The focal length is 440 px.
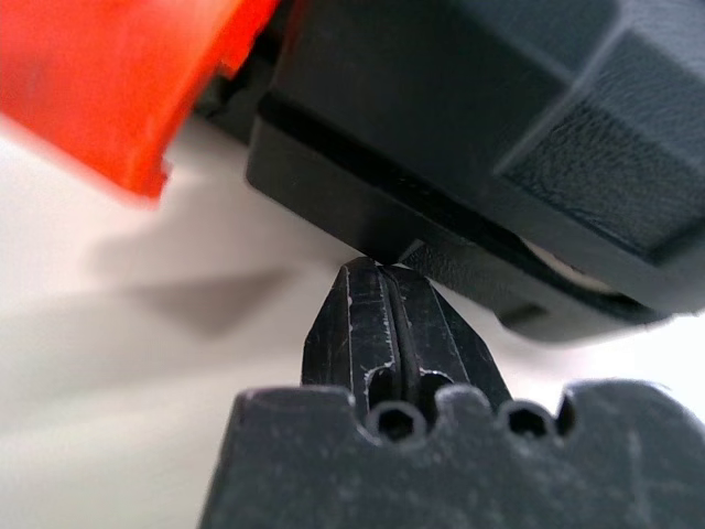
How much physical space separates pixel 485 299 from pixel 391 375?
35 millimetres

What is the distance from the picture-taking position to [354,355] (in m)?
0.06

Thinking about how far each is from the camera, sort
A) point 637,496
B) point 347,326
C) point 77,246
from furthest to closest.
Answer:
point 77,246 > point 347,326 > point 637,496

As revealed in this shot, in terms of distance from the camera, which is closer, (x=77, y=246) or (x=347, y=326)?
(x=347, y=326)

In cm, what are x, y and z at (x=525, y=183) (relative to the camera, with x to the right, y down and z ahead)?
(2.6, -1.1, 6.3)

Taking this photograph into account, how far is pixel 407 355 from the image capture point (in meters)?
0.06

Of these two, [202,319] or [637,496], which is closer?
[637,496]

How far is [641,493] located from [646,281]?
41 millimetres

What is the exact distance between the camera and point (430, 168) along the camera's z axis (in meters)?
0.07

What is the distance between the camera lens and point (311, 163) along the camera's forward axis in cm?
7.1

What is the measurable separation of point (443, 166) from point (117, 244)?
0.244ft

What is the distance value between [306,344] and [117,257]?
0.180 feet

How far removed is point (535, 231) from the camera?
0.07 metres

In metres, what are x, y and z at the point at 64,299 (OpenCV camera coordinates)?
(-0.059, 0.008, 0.091)

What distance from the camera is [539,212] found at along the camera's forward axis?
66 mm

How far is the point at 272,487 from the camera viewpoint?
0.04 metres

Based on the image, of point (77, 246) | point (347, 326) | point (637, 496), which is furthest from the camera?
point (77, 246)

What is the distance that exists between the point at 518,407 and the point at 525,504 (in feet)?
0.05

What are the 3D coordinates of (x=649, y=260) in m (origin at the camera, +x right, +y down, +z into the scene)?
(0.047, 0.000, 0.067)

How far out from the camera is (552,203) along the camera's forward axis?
0.211 ft

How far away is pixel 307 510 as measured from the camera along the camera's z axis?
0.132 ft

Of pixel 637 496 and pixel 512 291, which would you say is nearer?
pixel 637 496
